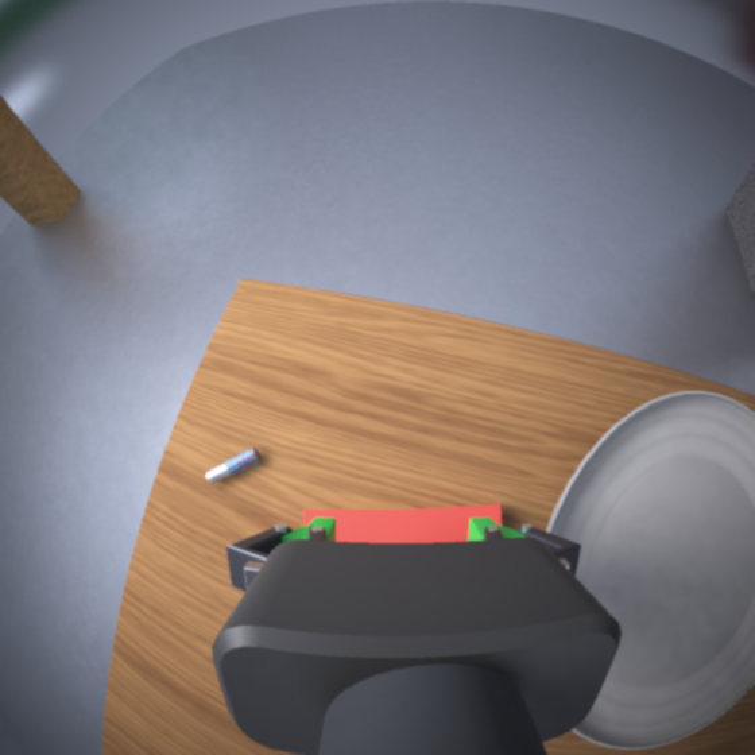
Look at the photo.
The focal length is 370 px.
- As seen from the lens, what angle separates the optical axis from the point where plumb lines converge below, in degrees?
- 23 degrees
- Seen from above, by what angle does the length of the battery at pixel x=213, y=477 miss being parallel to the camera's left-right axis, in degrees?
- 26 degrees
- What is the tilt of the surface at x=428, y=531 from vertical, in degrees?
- 90 degrees
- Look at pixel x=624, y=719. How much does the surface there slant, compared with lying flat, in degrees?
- 20 degrees
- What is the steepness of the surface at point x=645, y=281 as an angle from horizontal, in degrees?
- 0 degrees
